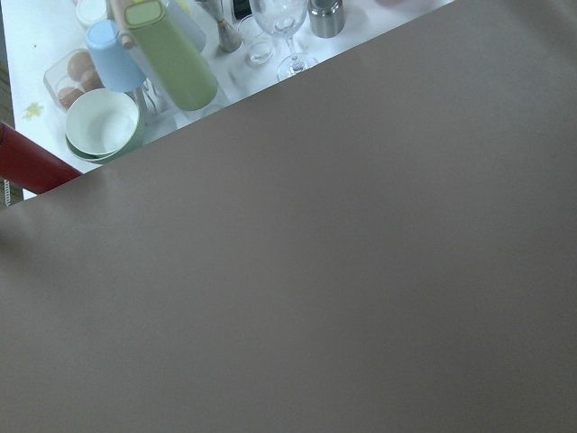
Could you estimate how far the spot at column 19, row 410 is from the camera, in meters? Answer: About 0.505 meters.
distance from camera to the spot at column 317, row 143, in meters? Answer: About 0.531 meters.
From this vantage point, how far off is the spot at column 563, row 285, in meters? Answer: About 0.421 meters.
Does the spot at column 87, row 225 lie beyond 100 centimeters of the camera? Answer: No.
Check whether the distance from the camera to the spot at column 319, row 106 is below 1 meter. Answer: Yes.
